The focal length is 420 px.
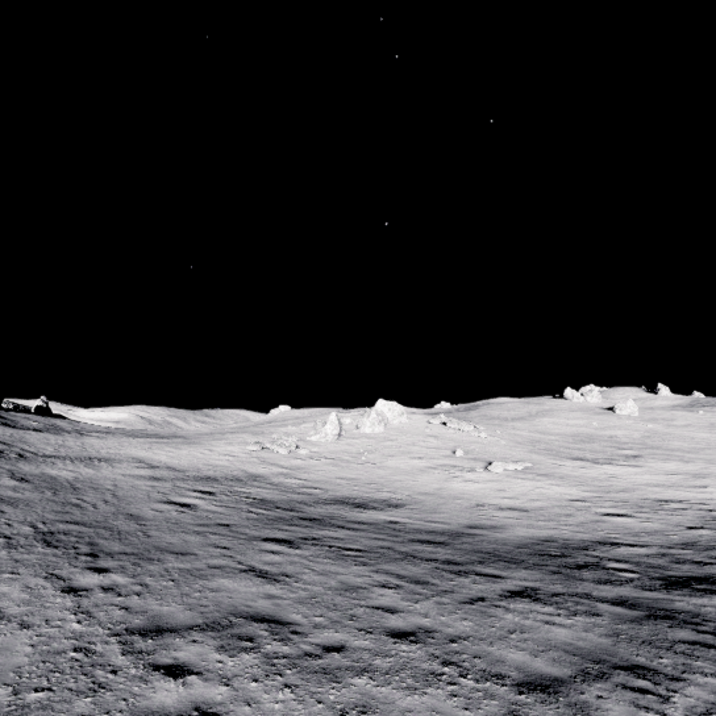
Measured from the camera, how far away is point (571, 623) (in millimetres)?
8270

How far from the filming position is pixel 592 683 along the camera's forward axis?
6.10 meters

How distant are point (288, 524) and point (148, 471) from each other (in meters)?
11.2

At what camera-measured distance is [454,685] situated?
18.6 feet

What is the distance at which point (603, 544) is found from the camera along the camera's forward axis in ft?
50.4

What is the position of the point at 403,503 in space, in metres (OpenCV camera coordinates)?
(2.25, 7.46, 20.97)

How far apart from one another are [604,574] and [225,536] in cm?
1090

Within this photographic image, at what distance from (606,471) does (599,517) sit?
1385 centimetres

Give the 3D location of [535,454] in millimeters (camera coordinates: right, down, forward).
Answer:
(14279, 8078, 34464)

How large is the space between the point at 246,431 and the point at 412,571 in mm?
30400

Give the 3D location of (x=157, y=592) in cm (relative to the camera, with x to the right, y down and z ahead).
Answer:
(-376, 443, 745)

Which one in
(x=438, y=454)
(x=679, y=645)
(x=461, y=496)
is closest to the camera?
(x=679, y=645)

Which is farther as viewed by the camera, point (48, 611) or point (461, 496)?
point (461, 496)

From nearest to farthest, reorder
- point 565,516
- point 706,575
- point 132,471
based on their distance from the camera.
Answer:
point 706,575 < point 565,516 < point 132,471

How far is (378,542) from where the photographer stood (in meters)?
13.2

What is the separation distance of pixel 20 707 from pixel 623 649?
8983mm

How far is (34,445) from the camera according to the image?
24402 mm

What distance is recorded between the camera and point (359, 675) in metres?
5.60

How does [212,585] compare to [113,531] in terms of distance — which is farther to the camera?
[113,531]

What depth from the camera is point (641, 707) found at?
5.63 m

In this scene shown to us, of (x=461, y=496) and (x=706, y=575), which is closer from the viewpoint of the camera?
(x=706, y=575)

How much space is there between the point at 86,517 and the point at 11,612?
21.0 ft

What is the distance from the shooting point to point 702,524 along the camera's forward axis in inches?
740
